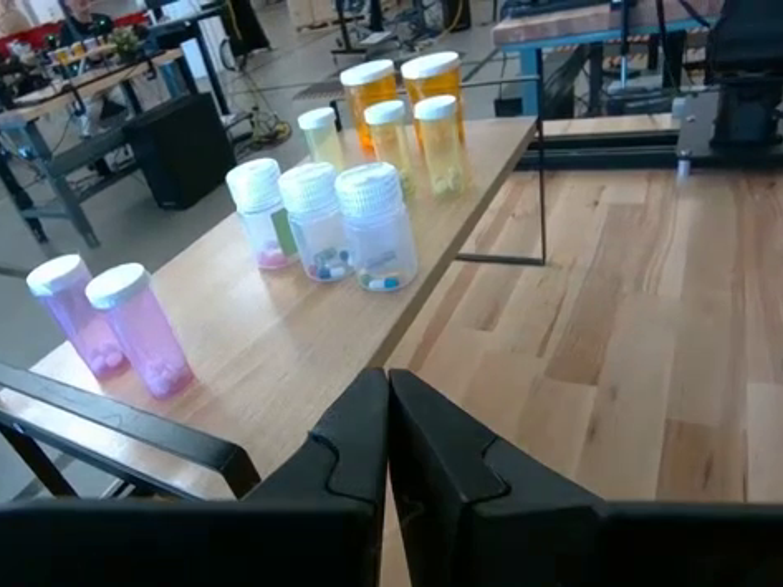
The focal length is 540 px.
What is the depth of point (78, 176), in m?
3.478
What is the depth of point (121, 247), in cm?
294.4
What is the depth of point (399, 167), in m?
0.371
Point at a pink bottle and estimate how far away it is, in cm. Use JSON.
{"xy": [120, 291], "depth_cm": 22.8}
